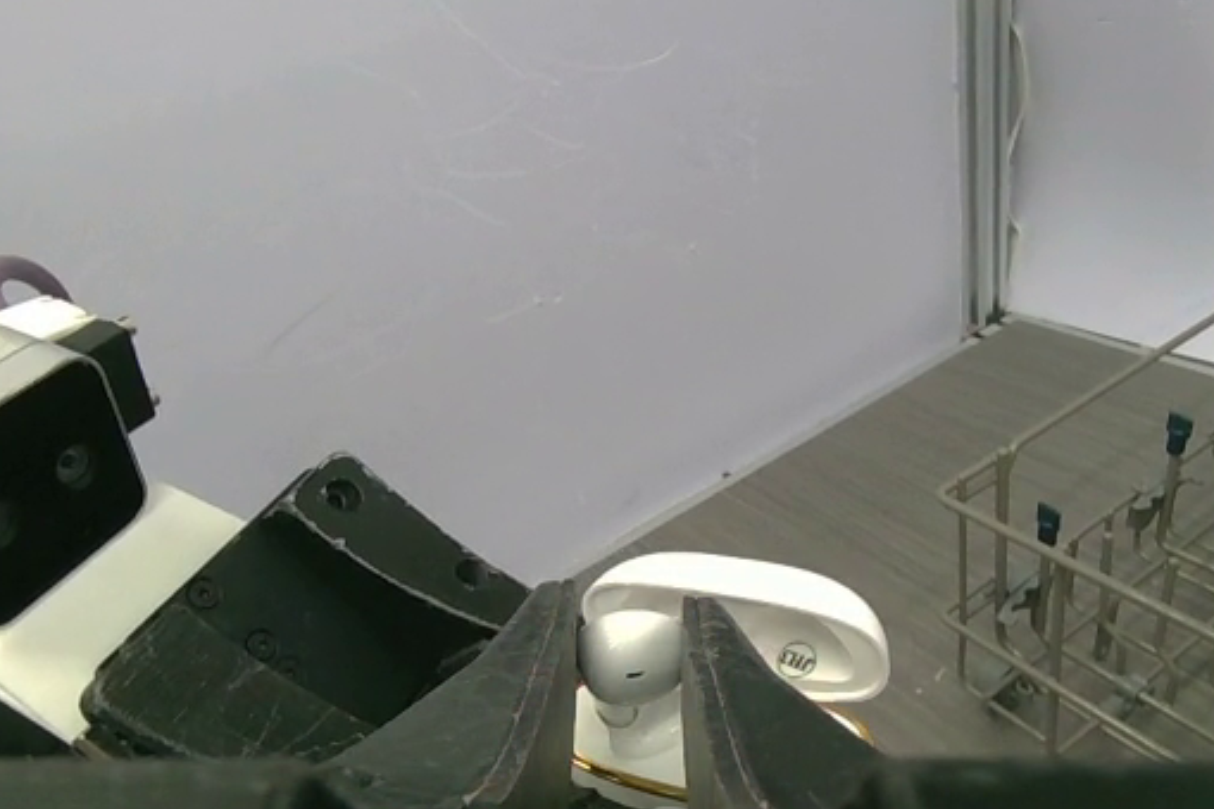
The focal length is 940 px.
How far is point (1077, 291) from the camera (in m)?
0.827
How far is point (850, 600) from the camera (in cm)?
15.1
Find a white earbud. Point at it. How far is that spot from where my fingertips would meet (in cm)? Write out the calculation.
Where the fingertips would meet: at (626, 623), depth ≈ 14.9 cm
White earbud: at (636, 657), depth ≈ 14.2 cm
Forward = object depth − fingertip depth = 14.2 − 14.9 = -0.7 cm
Right of the fingertips ≈ 0.2 cm
Down from the fingertips ≈ 0.4 cm
Total distance = √(forward² + right² + down²) = √((-0.7)² + 0.2² + 0.4²) = 0.8 cm
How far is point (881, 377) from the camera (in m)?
0.861
